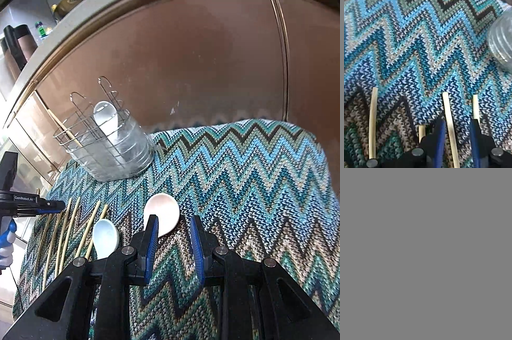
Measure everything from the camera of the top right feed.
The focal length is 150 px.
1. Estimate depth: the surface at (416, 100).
It's about 14.0 centimetres away.
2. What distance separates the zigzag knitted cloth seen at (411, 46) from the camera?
It's roughly 15.1 centimetres from the lens.
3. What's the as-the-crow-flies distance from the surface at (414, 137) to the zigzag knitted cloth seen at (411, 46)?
Close to 8.9 centimetres.
